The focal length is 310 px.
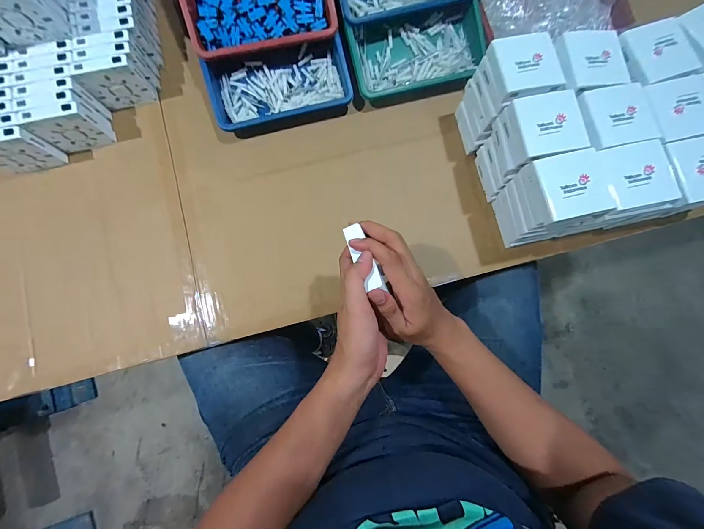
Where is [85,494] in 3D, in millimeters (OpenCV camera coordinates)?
(-953, 821, 1098)

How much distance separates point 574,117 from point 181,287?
0.638 m

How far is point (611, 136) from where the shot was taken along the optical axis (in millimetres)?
404

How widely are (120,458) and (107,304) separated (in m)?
0.993

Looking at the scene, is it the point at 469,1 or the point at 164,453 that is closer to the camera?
the point at 469,1

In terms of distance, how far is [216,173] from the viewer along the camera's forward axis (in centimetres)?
55.6

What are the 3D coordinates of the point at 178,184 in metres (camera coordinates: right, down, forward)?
(-0.305, -0.141, 0.542)

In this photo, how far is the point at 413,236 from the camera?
578 millimetres

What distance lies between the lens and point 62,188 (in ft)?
1.767

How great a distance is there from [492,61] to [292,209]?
0.401 meters

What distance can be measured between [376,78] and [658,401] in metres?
1.608

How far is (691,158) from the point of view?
39.7 cm

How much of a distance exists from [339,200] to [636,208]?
0.451m

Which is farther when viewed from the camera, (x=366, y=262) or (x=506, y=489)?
(x=506, y=489)

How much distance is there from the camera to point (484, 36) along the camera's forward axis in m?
0.541

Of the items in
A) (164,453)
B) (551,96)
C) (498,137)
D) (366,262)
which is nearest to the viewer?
(366,262)

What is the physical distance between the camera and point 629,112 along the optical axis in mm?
410

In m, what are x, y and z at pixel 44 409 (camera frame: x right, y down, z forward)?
(-1.114, 0.524, 1.115)

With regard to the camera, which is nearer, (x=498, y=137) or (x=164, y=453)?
(x=498, y=137)

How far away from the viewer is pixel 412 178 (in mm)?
578

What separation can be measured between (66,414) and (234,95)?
133.8 centimetres

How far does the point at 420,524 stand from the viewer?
27.3cm

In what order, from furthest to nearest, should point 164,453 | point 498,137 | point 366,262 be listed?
point 164,453 → point 498,137 → point 366,262
